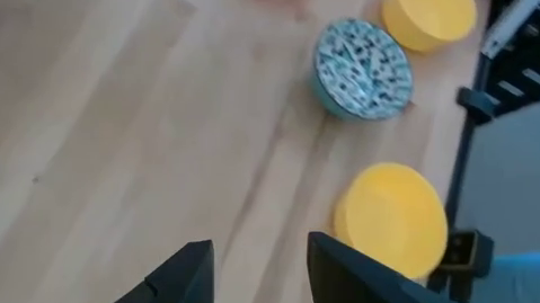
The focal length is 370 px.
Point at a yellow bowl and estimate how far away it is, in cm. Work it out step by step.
Location: (430, 7)
Endpoints: (382, 13), (476, 13)
Apparent size = 476 − 382 = 94 px
Physical size ≈ 12.1 cm
Distance from the camera = focal length × physical size / apparent size = 370 × 12.1 / 94 = 47.6 cm
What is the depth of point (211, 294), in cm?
9.5
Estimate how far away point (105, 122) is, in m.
0.360
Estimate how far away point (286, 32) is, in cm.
44.1
